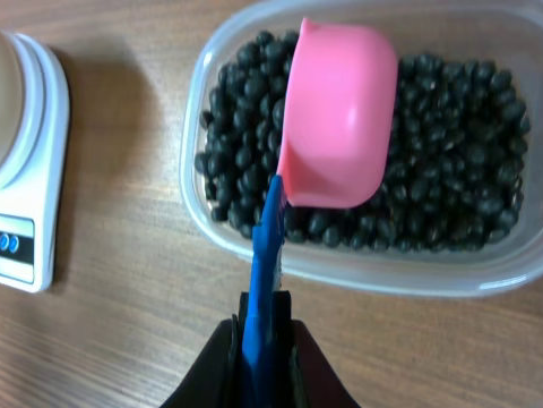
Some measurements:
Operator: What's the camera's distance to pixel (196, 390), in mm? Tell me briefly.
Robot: 60 mm from the camera.
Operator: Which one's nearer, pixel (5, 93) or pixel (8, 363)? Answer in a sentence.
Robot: Pixel (5, 93) is closer.
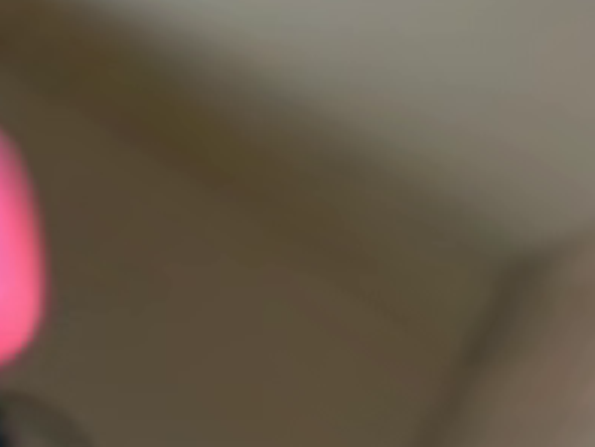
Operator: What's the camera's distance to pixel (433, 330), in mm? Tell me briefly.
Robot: 1073 mm from the camera.
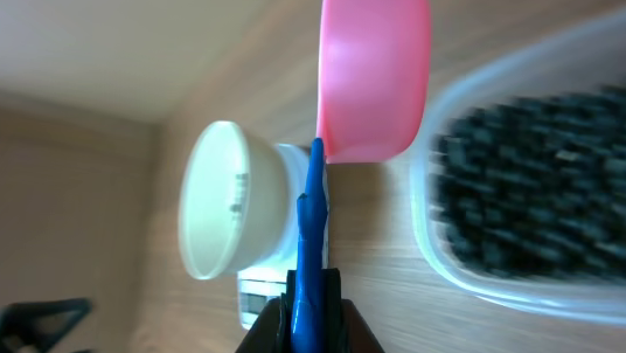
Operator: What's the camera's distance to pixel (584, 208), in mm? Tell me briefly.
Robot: 170 mm from the camera.
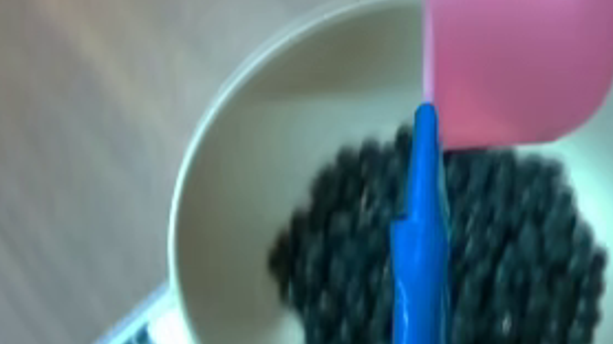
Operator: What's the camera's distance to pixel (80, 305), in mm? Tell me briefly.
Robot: 341 mm from the camera.
